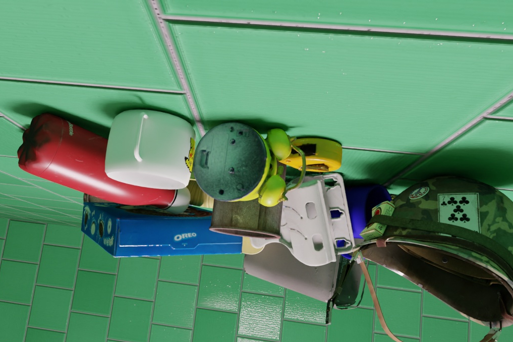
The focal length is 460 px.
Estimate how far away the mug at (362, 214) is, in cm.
69.7
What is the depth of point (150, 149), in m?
0.460
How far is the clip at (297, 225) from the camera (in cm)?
66.1
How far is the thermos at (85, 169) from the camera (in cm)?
59.7
